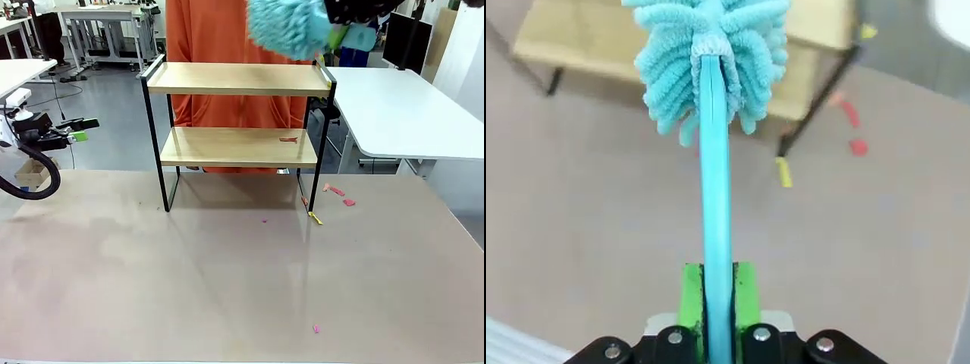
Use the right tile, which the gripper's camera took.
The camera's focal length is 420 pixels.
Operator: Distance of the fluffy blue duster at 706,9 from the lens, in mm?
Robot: 138
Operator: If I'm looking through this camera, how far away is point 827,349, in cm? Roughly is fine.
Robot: 10
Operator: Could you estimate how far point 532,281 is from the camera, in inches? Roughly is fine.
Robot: 24
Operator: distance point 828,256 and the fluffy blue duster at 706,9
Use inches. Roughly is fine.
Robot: 21
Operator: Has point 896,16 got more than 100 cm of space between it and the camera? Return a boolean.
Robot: true
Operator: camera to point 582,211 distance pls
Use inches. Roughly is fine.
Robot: 25
